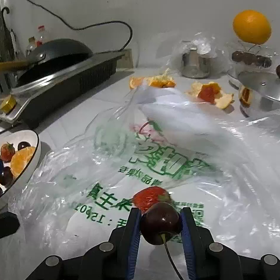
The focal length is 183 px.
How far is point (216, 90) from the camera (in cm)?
30.9
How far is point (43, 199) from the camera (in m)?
0.18
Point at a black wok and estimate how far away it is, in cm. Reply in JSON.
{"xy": [59, 57], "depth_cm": 41.4}
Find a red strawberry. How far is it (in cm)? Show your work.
Position in the image: (151, 197)
Edges: (134, 205), (167, 191)
Apparent size = √((167 - 134)² + (205 - 191)²) = 36 px
Actual size ≈ 3.3 cm
Depth = focal length · actual size / apparent size = 183 · 3.3 / 36 = 16.8 cm
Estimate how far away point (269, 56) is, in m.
0.31
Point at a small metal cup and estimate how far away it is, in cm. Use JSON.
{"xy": [195, 64], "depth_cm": 43.8}
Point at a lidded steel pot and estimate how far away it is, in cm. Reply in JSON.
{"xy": [278, 95], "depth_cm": 23.9}
